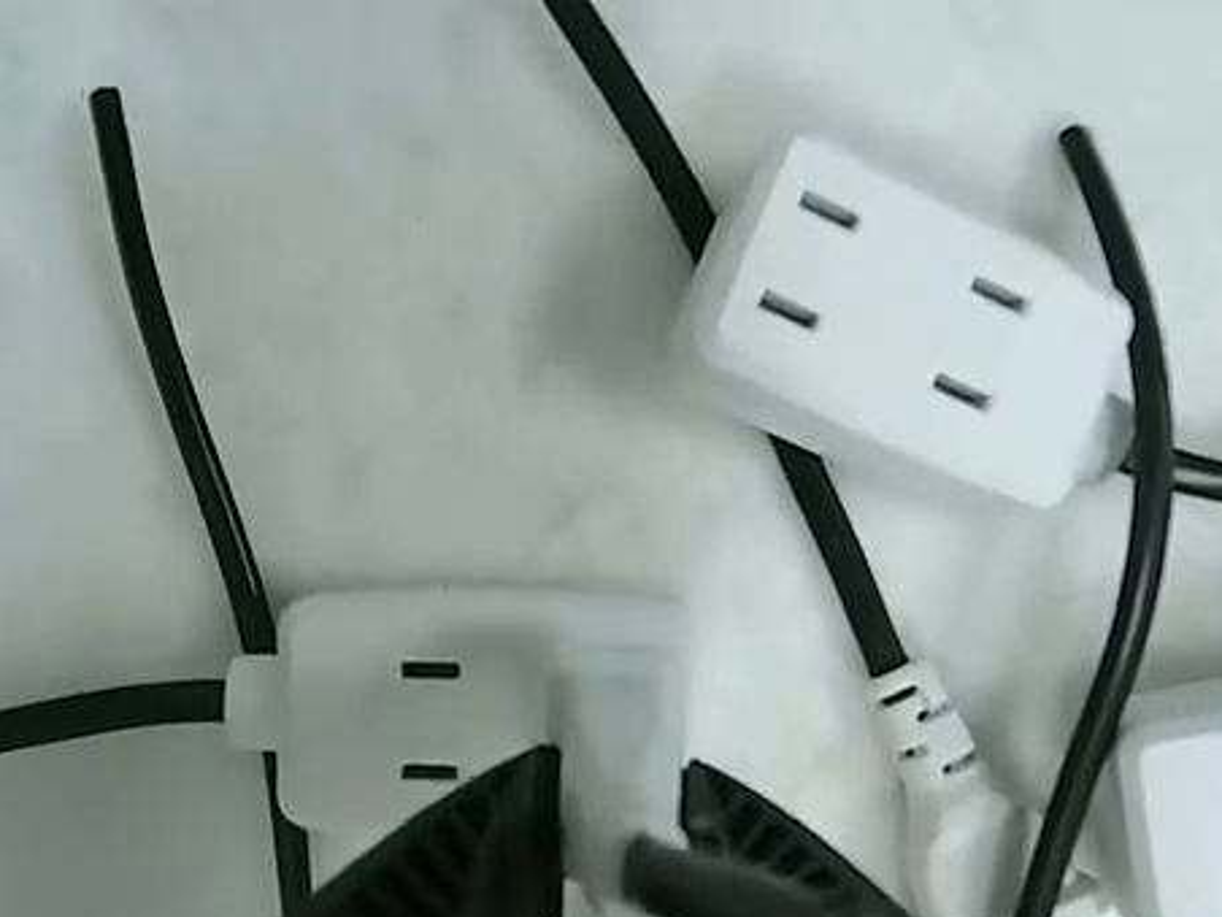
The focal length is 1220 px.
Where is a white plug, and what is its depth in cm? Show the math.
Location: (866, 323)
Opposite edges: (855, 458), (971, 219)
Size in the image = sqrt((971 - 855)^2 + (458 - 219)^2) = 266 px
Real size ≈ 2.9 cm
Distance = focal length * real size / size in the image = 1220 * 2.9 / 266 = 13.3 cm
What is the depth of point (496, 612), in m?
0.16
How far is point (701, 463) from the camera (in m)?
0.17
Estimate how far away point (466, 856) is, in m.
0.12
